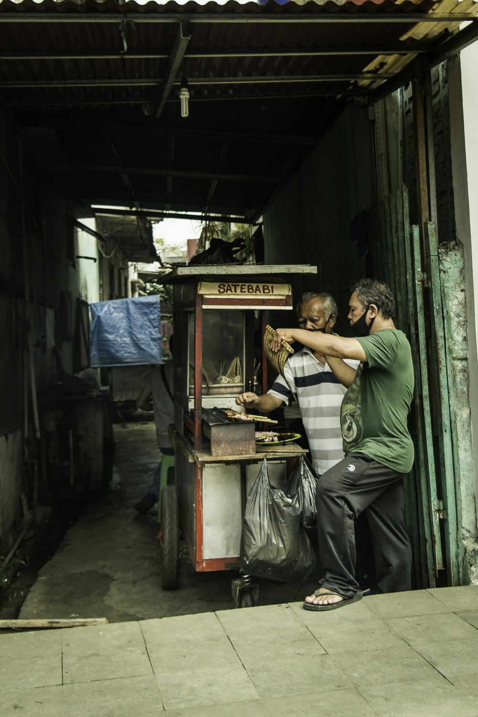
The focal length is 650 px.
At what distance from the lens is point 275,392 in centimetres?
466

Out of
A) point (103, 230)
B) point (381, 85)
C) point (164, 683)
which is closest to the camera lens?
point (164, 683)

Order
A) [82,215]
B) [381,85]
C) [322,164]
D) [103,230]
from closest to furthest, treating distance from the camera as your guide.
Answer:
1. [381,85]
2. [322,164]
3. [82,215]
4. [103,230]

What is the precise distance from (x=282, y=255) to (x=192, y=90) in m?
3.83

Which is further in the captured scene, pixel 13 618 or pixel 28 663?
pixel 13 618

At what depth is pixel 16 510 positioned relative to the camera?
6.81m

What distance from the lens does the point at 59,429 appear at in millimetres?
8242

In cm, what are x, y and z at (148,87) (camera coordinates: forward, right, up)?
(523, -73, 217)

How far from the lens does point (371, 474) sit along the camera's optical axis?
12.7 feet

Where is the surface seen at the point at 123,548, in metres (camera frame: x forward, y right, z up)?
(6.35, -1.12, -1.85)

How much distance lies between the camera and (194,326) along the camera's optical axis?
15.9ft

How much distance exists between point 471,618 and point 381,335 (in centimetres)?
167

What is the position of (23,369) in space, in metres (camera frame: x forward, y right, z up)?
(7.62, -2.52, -0.13)

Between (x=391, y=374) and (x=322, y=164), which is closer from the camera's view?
(x=391, y=374)

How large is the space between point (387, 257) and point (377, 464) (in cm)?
163

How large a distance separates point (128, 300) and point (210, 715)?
1074 cm

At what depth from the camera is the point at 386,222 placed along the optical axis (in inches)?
187

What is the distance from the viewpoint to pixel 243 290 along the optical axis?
4551mm

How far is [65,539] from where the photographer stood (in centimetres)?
673

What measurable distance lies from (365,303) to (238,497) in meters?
1.63

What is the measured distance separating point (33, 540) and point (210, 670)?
416 cm

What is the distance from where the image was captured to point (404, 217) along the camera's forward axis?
445 cm

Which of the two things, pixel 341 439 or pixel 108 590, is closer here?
pixel 341 439
